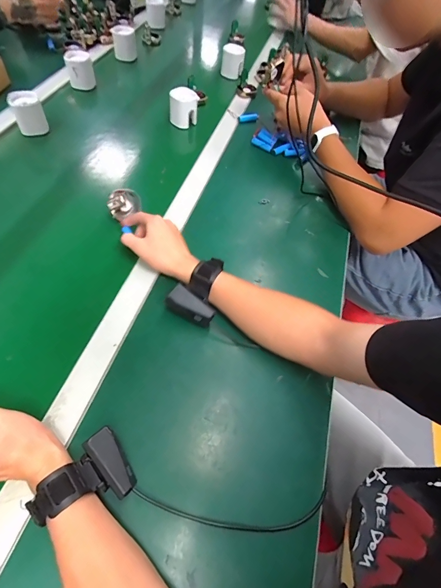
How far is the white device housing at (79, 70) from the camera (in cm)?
81.3
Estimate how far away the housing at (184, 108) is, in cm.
76.0
